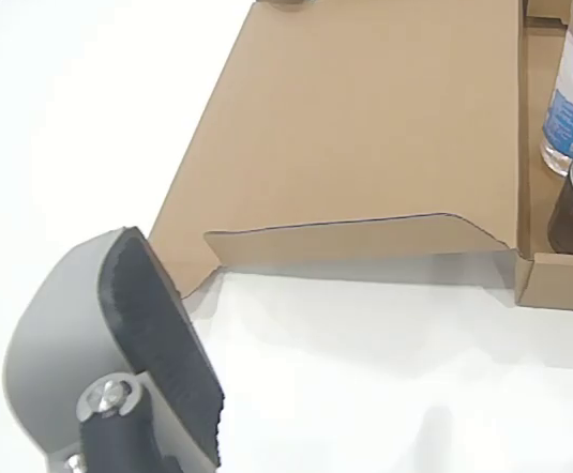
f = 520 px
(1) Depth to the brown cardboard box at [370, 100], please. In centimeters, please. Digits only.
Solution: 39.8
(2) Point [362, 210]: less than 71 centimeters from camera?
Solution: Yes
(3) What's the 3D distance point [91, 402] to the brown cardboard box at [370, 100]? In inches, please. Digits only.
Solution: 13.6
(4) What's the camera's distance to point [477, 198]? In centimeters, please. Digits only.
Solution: 30.2
